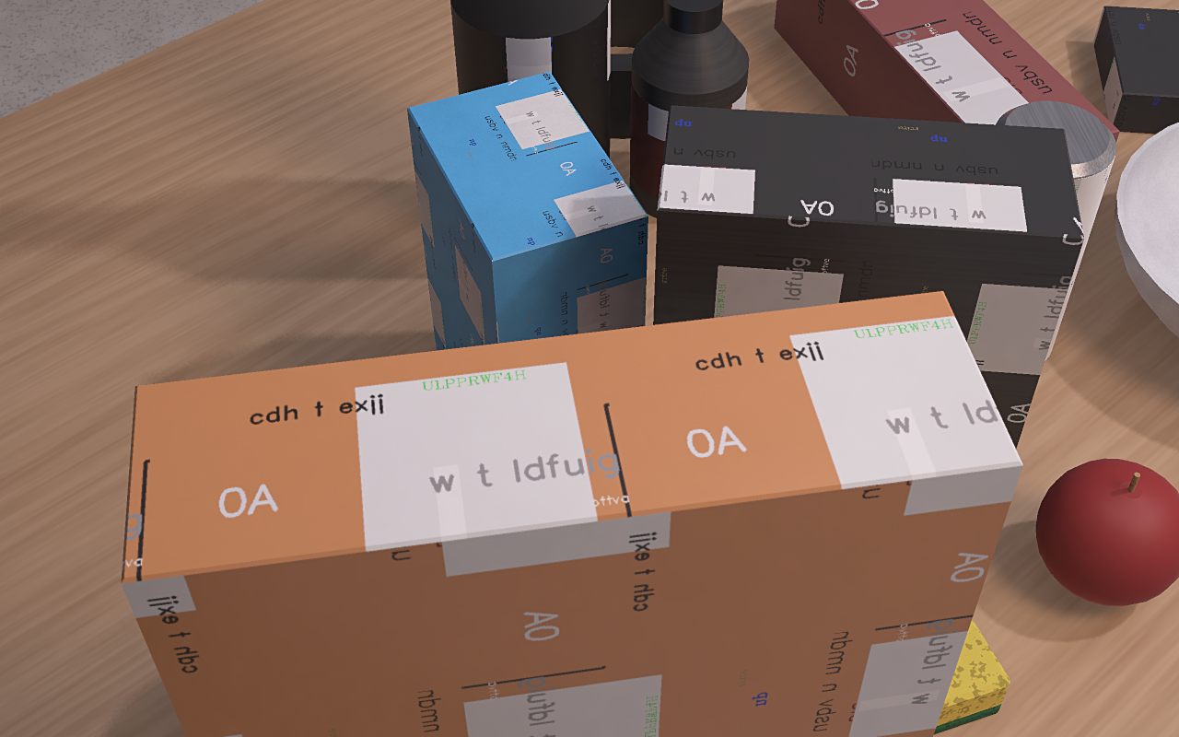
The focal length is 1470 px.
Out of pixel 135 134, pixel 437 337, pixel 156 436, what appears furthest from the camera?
pixel 135 134

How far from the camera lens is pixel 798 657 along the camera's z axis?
37.7cm

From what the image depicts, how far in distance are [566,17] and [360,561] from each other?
1.326 feet

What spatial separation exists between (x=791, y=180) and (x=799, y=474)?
0.21 meters

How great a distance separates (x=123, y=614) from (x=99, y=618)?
1.0cm

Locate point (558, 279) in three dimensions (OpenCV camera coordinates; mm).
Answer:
(-12, -35, 579)

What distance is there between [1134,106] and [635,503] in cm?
63.1

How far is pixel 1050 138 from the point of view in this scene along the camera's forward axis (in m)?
0.54

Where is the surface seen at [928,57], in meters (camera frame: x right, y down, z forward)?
(0.183, -0.168, 0.794)

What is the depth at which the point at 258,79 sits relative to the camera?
2.956 ft

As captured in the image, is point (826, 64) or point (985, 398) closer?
point (985, 398)

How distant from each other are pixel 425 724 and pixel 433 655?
1.26 inches

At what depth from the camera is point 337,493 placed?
326 mm

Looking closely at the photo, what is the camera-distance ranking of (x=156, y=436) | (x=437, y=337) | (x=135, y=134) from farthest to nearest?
(x=135, y=134) > (x=437, y=337) > (x=156, y=436)

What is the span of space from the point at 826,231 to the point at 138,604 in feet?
0.92

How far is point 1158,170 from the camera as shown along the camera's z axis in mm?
779

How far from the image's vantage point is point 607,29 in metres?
0.70

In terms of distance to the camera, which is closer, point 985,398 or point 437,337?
point 985,398

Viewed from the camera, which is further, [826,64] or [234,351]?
[826,64]

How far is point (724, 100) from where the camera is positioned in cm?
75.3

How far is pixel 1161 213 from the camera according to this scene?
30.72 inches

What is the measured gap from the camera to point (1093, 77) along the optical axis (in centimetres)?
89.6

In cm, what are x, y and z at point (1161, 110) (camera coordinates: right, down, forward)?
(33.0, -14.9, 84.5)
